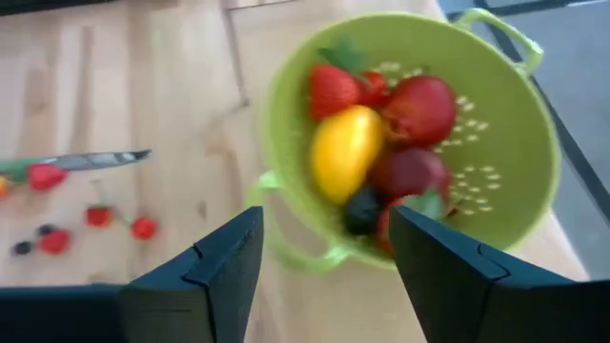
[INFO] TCP approach distance the colander at pixel (516,171) (cm): 6.3
[INFO] the colander at pixel (516,171) left or right of hand: right
